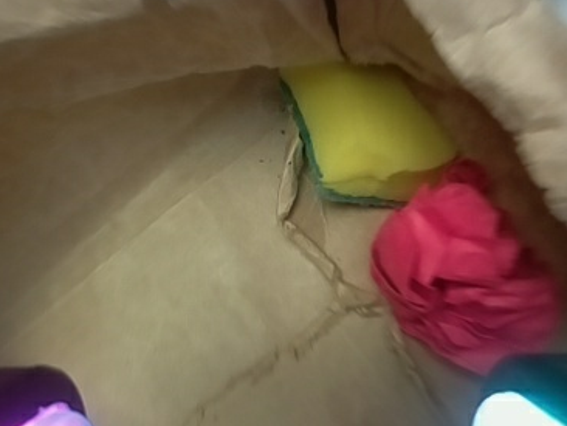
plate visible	Nope.
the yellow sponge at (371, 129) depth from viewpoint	15.5 cm.
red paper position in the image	(465, 270)
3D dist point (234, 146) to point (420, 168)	6.7 cm.
